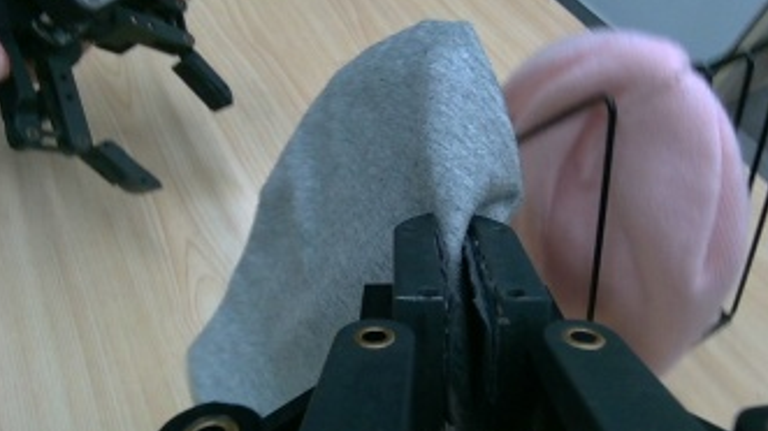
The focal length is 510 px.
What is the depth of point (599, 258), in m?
0.237
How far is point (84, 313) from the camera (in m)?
0.298
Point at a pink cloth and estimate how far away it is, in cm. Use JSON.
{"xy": [660, 165], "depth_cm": 20.0}
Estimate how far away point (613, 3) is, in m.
1.517
